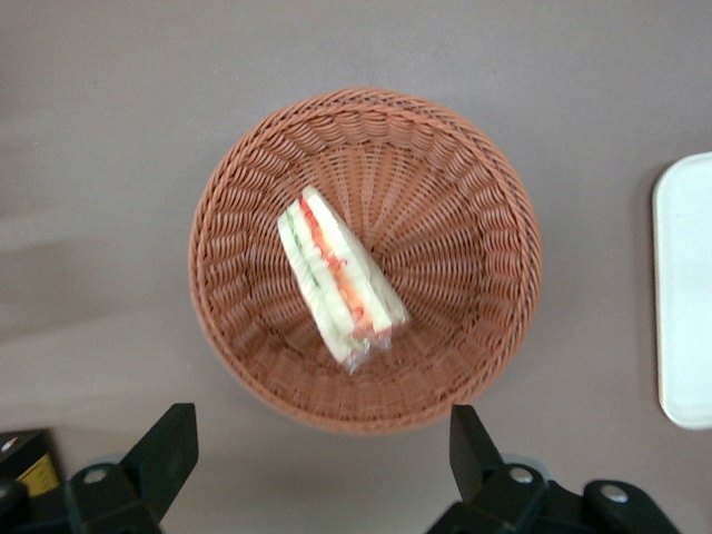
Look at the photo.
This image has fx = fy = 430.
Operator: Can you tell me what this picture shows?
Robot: A wrapped sandwich sits in a round woven basket on a grey surface, with part of a white tray-like object to the right and black gripper parts along the bottom edge.
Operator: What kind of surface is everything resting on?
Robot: A plain, smooth grey surface
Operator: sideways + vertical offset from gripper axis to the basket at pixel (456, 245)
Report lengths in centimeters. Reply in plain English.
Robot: Needs 10 cm to the right and 4 cm up to point at the basket at pixel (456, 245).
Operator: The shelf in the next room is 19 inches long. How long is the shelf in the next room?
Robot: 19 inches
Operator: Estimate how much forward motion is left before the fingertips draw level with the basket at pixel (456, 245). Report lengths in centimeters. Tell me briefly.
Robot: About 23 cm, forward only.
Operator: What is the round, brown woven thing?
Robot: It is a wicker basket.
